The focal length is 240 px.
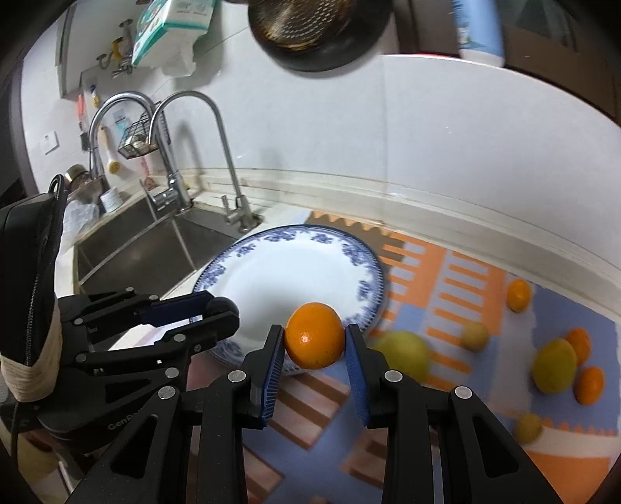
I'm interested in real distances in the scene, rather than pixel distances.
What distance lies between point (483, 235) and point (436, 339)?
0.548ft

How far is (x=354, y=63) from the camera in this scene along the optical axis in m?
0.224

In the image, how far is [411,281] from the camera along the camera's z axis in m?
0.251

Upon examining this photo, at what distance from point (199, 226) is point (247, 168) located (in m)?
0.160

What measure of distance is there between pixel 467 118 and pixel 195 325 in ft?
1.091

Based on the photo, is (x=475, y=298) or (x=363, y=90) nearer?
(x=475, y=298)

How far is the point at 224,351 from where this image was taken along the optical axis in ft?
0.644

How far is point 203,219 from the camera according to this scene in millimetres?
483

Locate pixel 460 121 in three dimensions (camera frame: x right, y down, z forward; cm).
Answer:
(17.1, -17.0, 20.3)

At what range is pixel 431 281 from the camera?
0.806ft

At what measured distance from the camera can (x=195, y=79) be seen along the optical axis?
14.67 inches

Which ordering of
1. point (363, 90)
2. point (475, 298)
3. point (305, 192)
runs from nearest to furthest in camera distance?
point (475, 298) < point (363, 90) < point (305, 192)

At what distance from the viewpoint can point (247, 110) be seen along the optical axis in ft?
1.206

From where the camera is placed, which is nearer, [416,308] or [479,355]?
[479,355]

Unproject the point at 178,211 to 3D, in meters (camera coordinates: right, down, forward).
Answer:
(-0.359, -0.148, 0.550)

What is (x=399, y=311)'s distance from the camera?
22.3cm

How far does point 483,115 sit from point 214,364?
1.275ft

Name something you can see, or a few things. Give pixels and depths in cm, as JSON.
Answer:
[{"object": "patterned mat", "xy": [458, 271], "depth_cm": 24.9}, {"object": "dark fruit", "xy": [222, 306], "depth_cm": 16.4}]
